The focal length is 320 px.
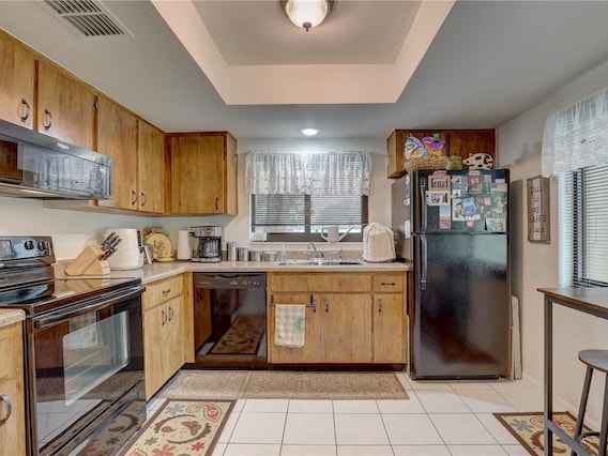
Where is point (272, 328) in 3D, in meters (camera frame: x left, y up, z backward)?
(0.26, -0.83, -2.67)

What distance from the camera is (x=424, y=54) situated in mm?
1679

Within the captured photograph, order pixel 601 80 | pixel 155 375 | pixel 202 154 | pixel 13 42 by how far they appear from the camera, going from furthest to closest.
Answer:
pixel 202 154, pixel 155 375, pixel 601 80, pixel 13 42

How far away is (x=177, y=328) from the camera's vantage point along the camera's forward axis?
2563 mm

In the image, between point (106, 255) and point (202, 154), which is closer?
point (106, 255)

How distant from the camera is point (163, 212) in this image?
2.96 meters

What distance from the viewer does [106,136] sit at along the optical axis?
7.22 ft

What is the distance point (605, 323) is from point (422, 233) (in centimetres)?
116

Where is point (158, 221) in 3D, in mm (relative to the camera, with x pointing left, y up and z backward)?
(1505, 72, -3347)

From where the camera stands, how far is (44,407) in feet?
4.18

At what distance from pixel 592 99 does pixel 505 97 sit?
1.60ft

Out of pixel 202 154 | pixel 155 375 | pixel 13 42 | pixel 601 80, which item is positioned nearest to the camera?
pixel 13 42

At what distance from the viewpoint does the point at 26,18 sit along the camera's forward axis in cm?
140

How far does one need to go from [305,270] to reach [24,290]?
68.8 inches

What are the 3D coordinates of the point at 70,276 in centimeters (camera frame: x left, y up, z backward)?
(150, -31, -208)

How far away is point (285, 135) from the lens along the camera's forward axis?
312cm

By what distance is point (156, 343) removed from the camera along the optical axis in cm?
225

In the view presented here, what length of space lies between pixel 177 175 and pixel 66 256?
1142mm

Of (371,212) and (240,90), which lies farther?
(371,212)

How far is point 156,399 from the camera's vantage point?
2.29 meters

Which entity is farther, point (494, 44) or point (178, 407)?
point (178, 407)

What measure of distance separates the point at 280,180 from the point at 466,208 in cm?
171

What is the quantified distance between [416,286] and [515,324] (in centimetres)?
85
